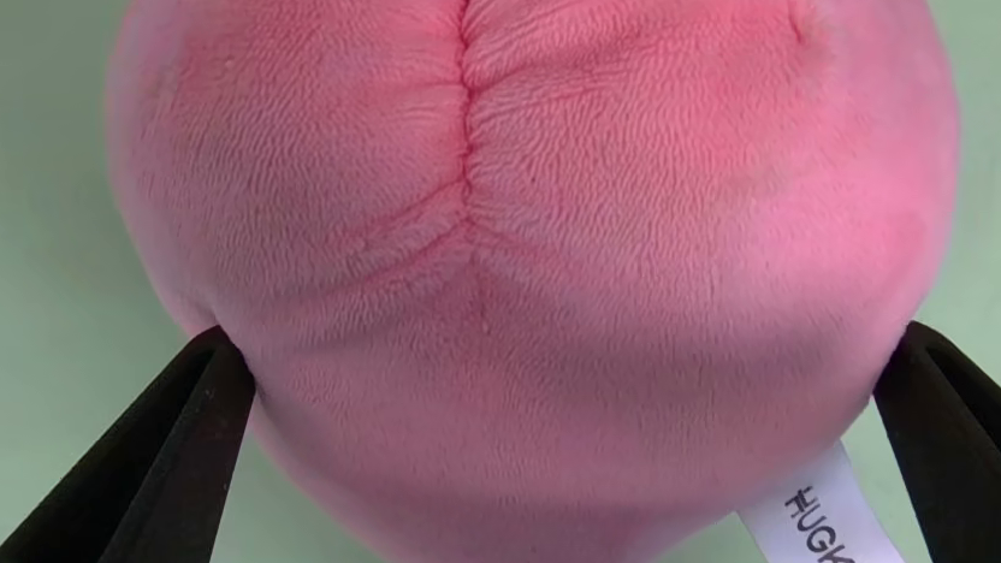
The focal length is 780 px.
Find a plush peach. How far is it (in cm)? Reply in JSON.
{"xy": [533, 265], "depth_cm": 8.3}
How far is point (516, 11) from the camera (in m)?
0.080
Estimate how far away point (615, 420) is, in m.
0.094
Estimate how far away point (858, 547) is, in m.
0.137
